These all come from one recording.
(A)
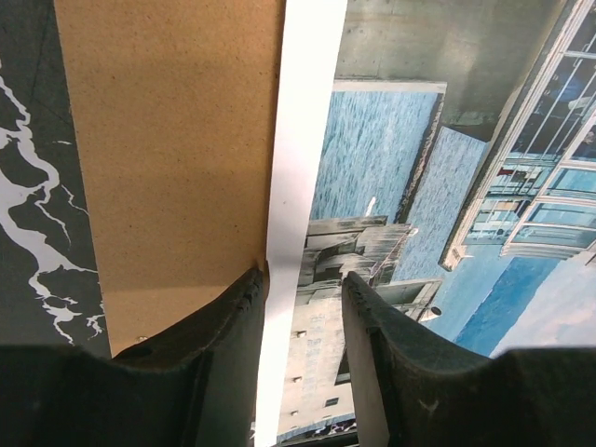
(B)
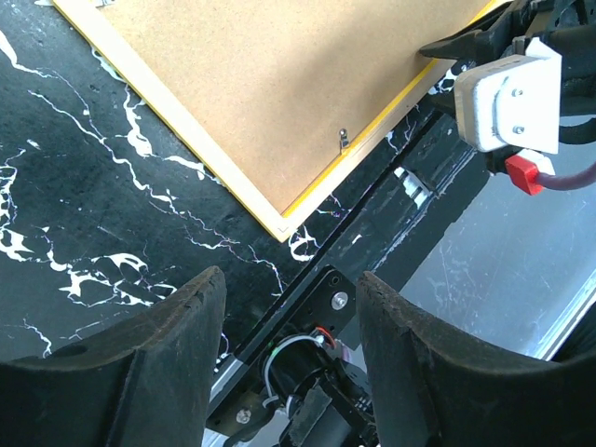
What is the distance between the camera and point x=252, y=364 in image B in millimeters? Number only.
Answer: 393
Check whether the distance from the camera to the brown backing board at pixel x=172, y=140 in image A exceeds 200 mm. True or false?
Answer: False
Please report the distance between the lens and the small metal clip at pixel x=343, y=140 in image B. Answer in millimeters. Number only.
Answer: 346
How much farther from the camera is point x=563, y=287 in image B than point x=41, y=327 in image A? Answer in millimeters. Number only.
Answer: 522
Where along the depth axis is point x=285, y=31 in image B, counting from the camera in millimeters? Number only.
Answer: 295
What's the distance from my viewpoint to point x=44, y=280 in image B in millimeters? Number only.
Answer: 277
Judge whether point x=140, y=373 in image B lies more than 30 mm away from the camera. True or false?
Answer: True
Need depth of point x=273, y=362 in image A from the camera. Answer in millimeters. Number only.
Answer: 194
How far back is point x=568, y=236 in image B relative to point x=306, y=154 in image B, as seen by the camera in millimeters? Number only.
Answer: 287
